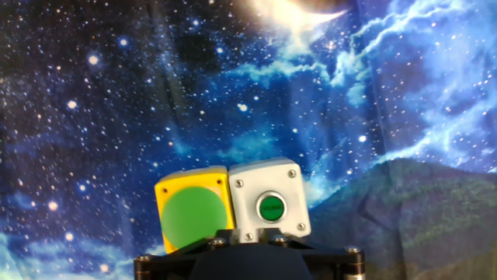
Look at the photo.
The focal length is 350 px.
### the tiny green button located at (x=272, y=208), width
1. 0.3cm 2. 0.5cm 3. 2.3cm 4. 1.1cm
3.

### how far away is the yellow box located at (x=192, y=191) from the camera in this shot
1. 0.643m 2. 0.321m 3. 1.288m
2.

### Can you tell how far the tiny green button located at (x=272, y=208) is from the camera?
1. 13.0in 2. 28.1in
1.

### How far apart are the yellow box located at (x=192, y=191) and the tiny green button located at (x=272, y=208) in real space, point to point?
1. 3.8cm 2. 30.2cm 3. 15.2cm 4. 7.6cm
4.

